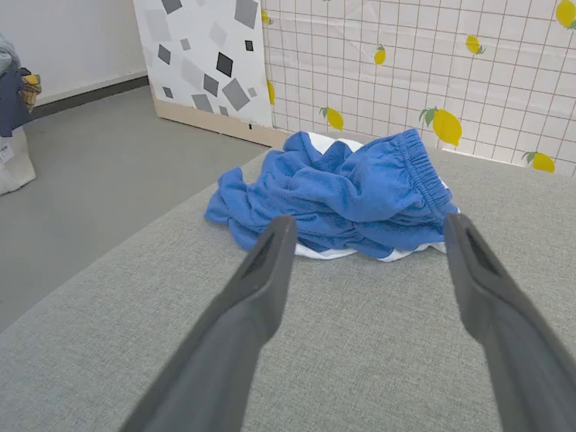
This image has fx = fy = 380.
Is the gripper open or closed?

The gripper is open, with a wide gap between its two fingers.

Distance of the spot at (342, 194) from the lens?

27.7 centimeters.

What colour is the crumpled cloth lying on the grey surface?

The crumpled cloth is blue, with some white showing at its edges.

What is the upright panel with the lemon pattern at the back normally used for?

A panel like that is normally used to divide or screen off a space.

